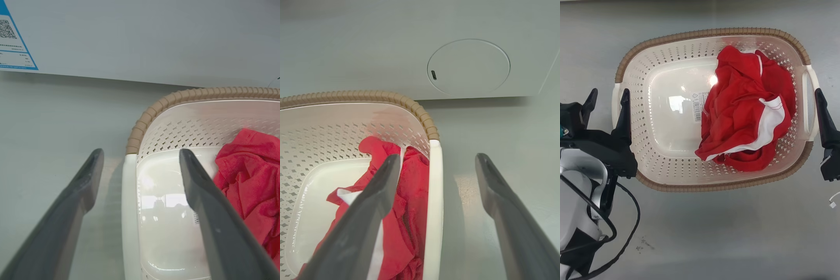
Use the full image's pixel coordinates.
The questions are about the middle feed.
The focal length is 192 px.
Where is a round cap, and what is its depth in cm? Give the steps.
Location: (467, 66)
Opposite edges: (426, 69), (510, 66)
Size in pixels = √((510 − 426)² + (69 − 66)²) = 84 px
Actual size ≈ 10.9 cm
Depth = focal length × actual size ÷ size in pixels = 192 × 10.9 ÷ 84 = 24.9 cm
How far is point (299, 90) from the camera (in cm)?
29.6
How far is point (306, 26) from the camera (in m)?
0.199
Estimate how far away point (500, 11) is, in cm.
18.5
